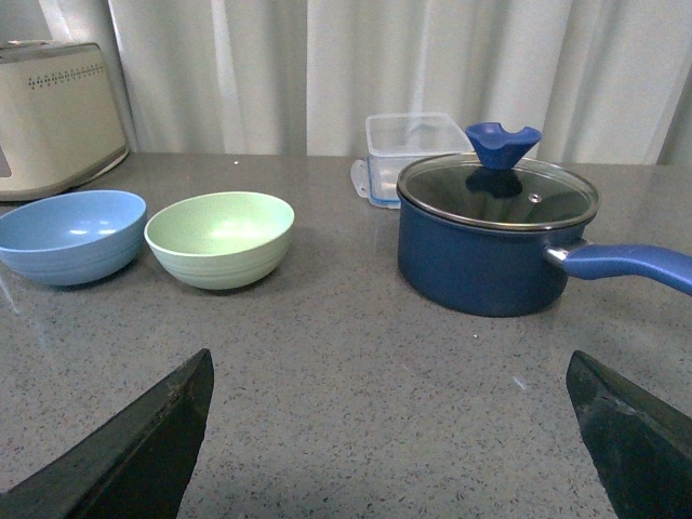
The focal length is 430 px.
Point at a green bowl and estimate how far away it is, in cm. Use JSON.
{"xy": [217, 240], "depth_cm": 44.1}
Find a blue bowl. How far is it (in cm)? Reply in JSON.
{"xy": [84, 248], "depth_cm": 35.9}
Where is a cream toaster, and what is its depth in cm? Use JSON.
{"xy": [61, 124], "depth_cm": 56.6}
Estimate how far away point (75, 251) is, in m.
0.356
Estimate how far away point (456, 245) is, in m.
0.325
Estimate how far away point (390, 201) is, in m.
0.542
